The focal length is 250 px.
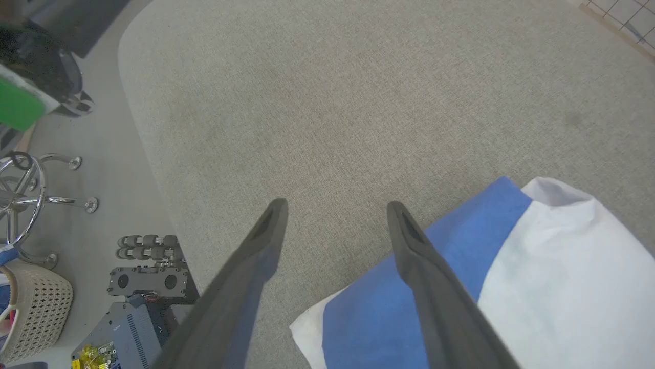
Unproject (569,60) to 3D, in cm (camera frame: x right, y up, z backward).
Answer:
(21.6, 11.0, -21.4)

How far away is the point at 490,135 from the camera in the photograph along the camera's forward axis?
20.2cm

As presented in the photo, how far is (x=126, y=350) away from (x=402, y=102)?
0.59 meters

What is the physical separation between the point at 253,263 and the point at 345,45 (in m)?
0.25

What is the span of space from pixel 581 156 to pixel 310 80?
0.24m

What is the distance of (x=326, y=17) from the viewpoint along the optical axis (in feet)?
0.90

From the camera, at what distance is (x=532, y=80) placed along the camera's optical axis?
0.21 metres

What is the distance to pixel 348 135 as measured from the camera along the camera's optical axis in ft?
0.74

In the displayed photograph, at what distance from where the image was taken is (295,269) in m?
0.20

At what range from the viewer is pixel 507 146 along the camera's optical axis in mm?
197

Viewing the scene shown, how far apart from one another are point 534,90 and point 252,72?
0.877 feet

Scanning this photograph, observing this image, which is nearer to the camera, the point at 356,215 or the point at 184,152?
the point at 356,215

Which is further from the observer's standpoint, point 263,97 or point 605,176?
point 263,97

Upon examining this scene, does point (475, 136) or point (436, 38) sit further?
point (436, 38)

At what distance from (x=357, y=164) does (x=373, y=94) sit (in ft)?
0.23

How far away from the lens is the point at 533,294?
5.89 inches

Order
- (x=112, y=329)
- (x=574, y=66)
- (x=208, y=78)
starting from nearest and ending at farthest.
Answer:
(x=574, y=66) < (x=208, y=78) < (x=112, y=329)

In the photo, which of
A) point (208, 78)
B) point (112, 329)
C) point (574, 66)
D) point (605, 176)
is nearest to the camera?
point (605, 176)

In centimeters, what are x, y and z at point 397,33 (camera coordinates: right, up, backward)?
(7.1, 15.2, -25.1)

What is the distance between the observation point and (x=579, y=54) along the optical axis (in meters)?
0.22

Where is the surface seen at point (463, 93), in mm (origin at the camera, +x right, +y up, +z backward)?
(119, 79, -218)

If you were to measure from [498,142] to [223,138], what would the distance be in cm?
25.0

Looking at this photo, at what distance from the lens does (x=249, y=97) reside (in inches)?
10.30
